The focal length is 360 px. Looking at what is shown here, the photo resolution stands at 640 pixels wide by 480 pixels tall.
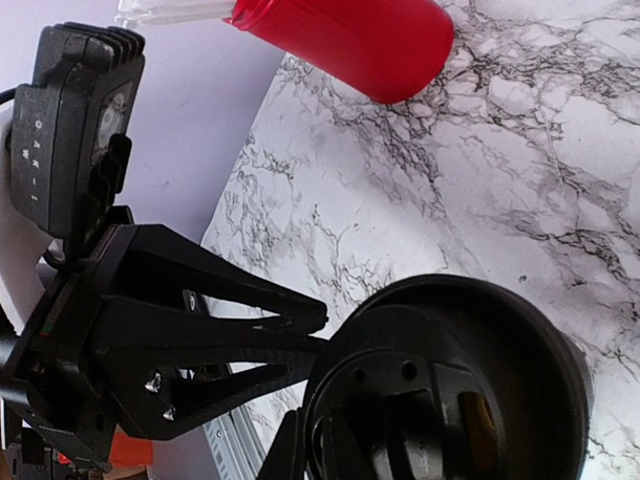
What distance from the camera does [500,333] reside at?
0.241 feet

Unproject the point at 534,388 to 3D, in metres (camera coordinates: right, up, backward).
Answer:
(0.045, -0.031, -0.062)

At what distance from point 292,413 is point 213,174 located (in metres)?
0.542

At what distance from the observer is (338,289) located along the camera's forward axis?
29.1cm

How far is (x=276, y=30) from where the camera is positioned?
0.209m

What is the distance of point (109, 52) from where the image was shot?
0.061 meters

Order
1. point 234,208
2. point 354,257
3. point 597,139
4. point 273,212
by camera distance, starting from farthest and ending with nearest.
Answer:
point 234,208, point 273,212, point 354,257, point 597,139

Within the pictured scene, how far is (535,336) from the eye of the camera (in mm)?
69

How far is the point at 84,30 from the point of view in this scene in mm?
61

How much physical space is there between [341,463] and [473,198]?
0.600 ft

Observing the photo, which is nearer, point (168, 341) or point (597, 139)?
point (168, 341)

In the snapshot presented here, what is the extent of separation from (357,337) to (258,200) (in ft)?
1.201

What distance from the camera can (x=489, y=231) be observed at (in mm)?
195

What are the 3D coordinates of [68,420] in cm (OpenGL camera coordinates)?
(-7.5, -5.5, -8.1)

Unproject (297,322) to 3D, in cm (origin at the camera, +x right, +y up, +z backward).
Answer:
(-0.9, -3.3, -14.3)

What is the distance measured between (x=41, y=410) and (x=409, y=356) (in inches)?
4.08

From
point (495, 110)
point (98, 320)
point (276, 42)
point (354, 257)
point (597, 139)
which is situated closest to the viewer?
point (98, 320)

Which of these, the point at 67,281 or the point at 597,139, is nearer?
the point at 67,281

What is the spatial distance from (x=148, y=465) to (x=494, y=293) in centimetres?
88.4

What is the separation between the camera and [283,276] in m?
0.359

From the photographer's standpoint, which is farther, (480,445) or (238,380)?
(238,380)

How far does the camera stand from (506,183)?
191 mm

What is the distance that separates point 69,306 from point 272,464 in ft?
0.263
